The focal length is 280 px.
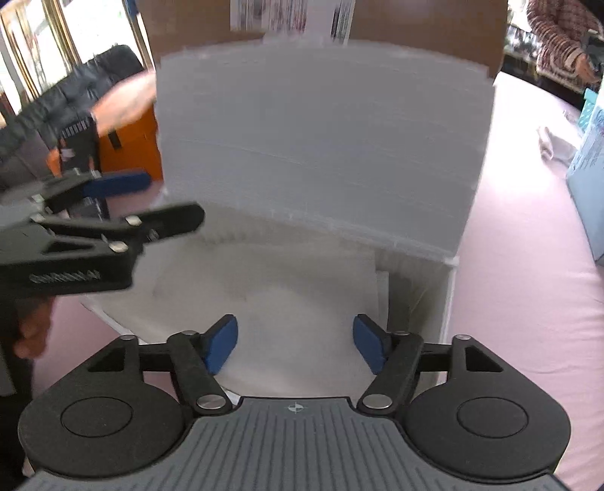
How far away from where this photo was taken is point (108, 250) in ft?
0.391

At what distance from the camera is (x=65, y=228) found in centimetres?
11.5

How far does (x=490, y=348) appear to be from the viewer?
0.652 feet

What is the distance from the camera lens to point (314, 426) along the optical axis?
0.164 ft

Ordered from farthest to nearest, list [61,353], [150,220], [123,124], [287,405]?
[123,124], [61,353], [150,220], [287,405]

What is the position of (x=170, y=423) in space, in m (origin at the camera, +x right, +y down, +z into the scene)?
(-0.026, 0.035, 0.047)

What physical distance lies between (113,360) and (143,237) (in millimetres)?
97

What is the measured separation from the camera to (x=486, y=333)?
208 millimetres

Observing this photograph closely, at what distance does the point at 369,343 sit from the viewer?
0.342 ft

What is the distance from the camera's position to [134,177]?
199 mm

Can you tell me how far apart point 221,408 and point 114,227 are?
124mm

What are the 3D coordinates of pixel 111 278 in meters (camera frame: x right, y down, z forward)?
(-0.092, 0.013, 0.121)

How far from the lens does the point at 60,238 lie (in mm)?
109

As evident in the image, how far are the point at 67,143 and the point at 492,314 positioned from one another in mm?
543

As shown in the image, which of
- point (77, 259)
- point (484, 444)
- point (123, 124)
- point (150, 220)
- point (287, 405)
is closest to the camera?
point (484, 444)

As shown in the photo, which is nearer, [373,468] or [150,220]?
[373,468]

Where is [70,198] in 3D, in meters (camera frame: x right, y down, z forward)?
(-0.172, -0.042, 0.164)

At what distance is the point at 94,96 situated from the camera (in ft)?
4.345

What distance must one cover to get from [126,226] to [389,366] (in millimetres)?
148

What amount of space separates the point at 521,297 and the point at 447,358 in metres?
0.228

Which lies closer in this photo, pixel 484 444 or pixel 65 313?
pixel 484 444

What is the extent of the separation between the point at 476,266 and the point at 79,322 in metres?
0.450

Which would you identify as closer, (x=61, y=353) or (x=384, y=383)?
(x=384, y=383)
